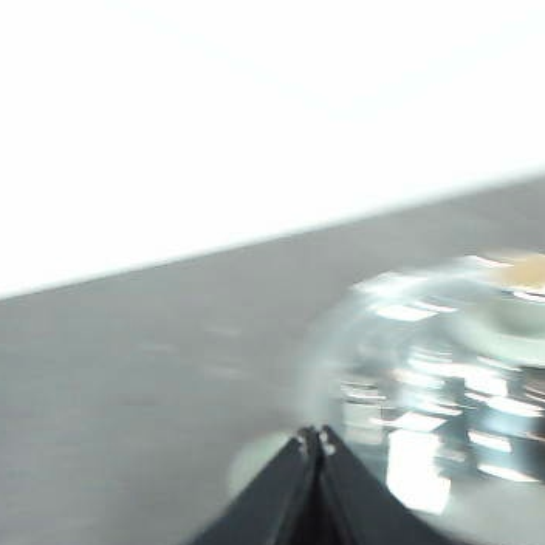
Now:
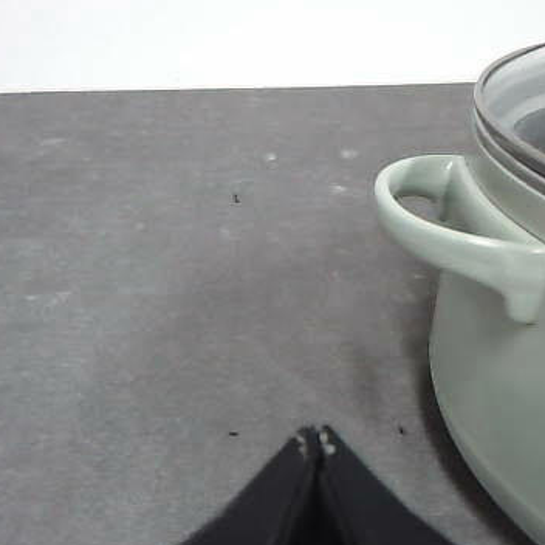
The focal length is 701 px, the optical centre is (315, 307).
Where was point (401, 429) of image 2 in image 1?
out of view
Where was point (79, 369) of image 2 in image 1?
out of view
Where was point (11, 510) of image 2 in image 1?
out of view
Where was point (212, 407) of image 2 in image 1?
out of view
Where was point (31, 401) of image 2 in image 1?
out of view
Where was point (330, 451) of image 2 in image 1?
on the gripper
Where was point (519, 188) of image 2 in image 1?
hidden
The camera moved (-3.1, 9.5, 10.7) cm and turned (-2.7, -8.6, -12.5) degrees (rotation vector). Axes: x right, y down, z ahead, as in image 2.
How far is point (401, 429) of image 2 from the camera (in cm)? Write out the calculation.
In image 1: out of view, so can't triangulate
Depth by eye ≈ 30.5 cm
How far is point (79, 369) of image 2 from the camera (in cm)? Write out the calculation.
In image 1: out of view, so can't triangulate
Depth by eye ≈ 34.0 cm
